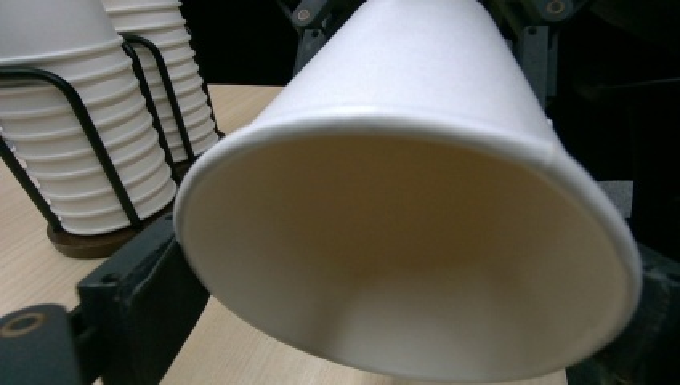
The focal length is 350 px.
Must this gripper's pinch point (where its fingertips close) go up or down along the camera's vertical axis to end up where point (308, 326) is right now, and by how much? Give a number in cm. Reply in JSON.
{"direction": "down", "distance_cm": 2.4}

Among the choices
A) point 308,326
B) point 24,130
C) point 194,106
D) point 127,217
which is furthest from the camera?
point 194,106

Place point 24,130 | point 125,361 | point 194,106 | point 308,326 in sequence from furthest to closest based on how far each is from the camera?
point 194,106 → point 24,130 → point 308,326 → point 125,361

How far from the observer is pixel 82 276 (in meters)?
0.235

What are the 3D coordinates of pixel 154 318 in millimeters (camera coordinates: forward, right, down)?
(62, -33, 23)

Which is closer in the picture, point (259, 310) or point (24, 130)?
point (259, 310)

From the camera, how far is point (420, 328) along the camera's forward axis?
7.6cm

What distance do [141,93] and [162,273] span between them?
240mm

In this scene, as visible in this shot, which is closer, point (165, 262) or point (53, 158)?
point (165, 262)

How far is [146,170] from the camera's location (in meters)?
0.253

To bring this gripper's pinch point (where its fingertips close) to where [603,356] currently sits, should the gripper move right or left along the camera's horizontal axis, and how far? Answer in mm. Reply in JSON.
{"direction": "right", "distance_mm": 35}

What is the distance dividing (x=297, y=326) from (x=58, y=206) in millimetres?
247

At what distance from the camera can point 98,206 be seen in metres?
0.239

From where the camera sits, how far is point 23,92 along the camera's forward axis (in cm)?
19.7

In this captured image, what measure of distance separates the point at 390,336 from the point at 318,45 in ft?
0.277

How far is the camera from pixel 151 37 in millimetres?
281

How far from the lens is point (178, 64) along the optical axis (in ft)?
1.011

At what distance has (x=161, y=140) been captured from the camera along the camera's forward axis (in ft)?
0.919

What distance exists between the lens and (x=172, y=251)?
66mm

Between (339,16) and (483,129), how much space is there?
0.099m

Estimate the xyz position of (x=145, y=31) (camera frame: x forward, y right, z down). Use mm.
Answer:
(276, -155, -129)

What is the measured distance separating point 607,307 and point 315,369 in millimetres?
145

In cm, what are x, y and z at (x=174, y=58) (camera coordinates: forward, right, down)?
(30.2, -14.4, -11.7)

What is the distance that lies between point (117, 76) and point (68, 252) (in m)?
0.132

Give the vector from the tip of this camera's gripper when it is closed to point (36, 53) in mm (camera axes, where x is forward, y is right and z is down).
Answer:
(79, -178, -83)

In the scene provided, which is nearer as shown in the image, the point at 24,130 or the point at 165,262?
the point at 165,262

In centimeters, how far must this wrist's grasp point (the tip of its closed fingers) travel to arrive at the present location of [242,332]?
12.1
